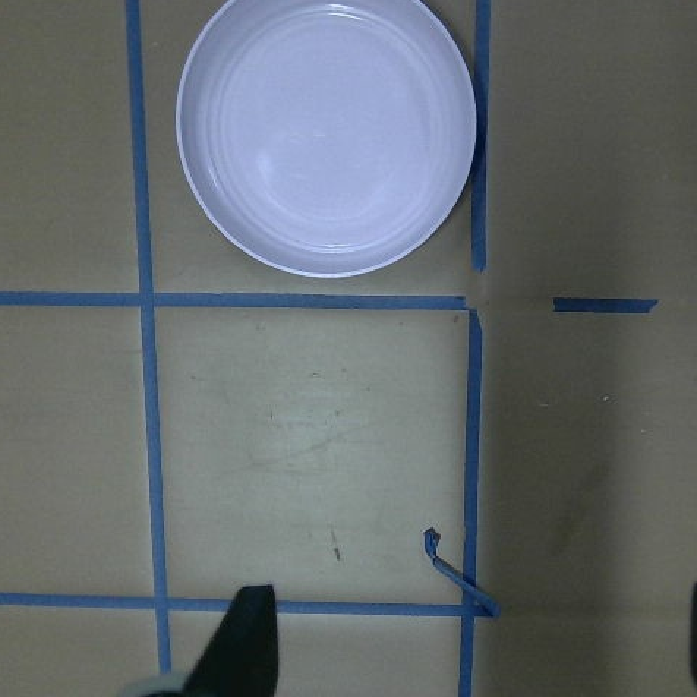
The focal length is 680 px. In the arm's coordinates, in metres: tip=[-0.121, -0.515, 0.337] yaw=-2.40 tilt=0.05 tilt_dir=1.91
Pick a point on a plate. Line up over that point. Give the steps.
Plate: pixel (328, 107)
Going straight down, the gripper lands at: (460, 357)
Error right in the picture ≈ -0.089 m
Error up in the picture ≈ 0.175 m
Picture right, in the arm's axes = (cos(yaw), sin(yaw)) = (cos(-2.40), sin(-2.40)) = (-0.737, -0.675)
Picture up, in the arm's axes = (-sin(yaw), cos(yaw)) = (0.675, -0.737)
Move = error right * picture right + error up * picture up = -0.089 * (-0.737, -0.675) + 0.175 * (0.675, -0.737) = (0.184, -0.069) m
Target = tip + move = (-0.121, -0.515) + (0.184, -0.069) = (0.063, -0.584) m
Distance to move = sqrt(0.184^2 + (-0.069)^2) = 0.197 m
Lined up already (within 0.02 m)? 0.197 >= 0.02, so no
